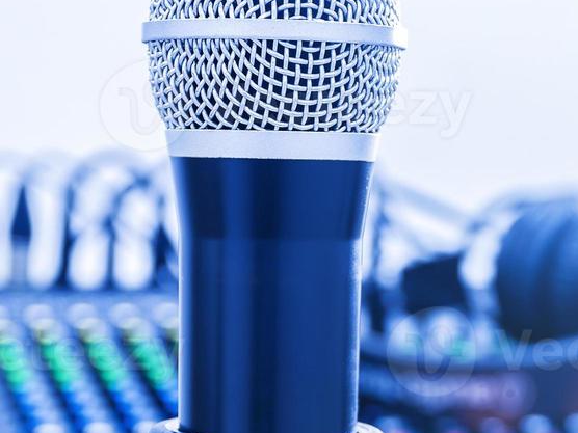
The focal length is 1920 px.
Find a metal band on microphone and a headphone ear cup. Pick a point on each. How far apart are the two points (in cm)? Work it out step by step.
Metal band on microphone: pixel (274, 31), depth ≈ 39.7 cm
Headphone ear cup: pixel (572, 269), depth ≈ 71.7 cm
Difference in the image plane ≈ 9.3 cm
Depth difference = 71.7 - 39.7 = 32.0 cm
Total distance = √(difference in the image plane² + depth difference²) = √(9.3² + 32.0²) = 33.3 cm
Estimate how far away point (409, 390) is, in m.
0.696
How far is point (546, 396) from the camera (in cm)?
70.5
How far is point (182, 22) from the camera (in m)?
0.402
